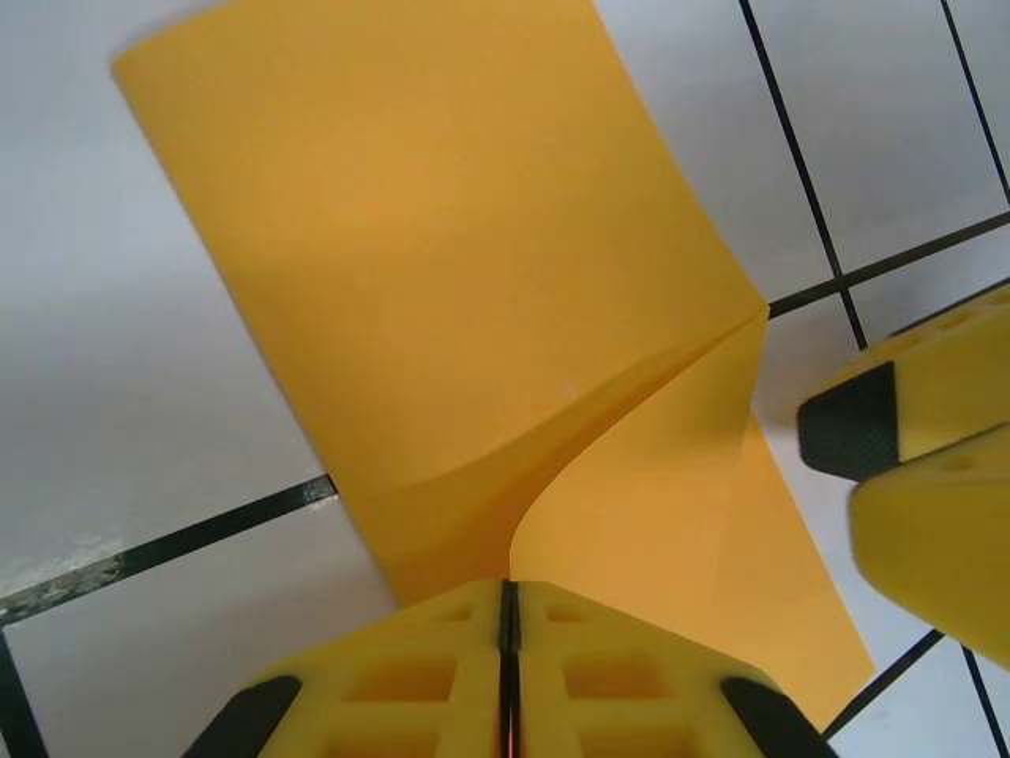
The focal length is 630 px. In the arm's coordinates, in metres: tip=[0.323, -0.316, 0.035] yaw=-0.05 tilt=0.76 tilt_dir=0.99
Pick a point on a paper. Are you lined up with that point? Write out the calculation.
Paper: pixel (471, 259)
Going straight down, the gripper lands at: (452, 587)
Gap right in the picture ≈ 0.002 m
Gap up in the picture ≈ 0.064 m
Picture right, in the arm's axes = (cos(yaw), sin(yaw)) = (cos(-0.05), sin(-0.05)) = (0.999, -0.050)
Picture up, in the arm's axes = (-sin(yaw), cos(yaw)) = (0.050, 0.999)
Move = gap right · picture right + gap up · picture up = 0.002 · (0.999, -0.050) + 0.064 · (0.050, 0.999) = (0.005, 0.064) m
Target = tip + move = (0.323, -0.316) + (0.005, 0.064) = (0.328, -0.252) m
Length of the move = √(0.005² + 0.064²) = 0.064 m
Lined up (within 0.02 m)? 0.064 ≥ 0.02, so no
